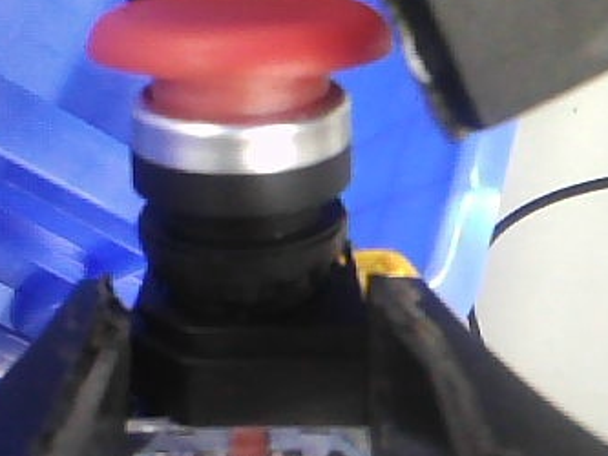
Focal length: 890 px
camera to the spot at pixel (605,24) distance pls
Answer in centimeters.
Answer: 9.6 centimetres
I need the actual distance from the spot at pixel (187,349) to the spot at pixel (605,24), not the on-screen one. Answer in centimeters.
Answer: 5.9 centimetres
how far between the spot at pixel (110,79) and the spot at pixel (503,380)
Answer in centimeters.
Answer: 30.4 centimetres
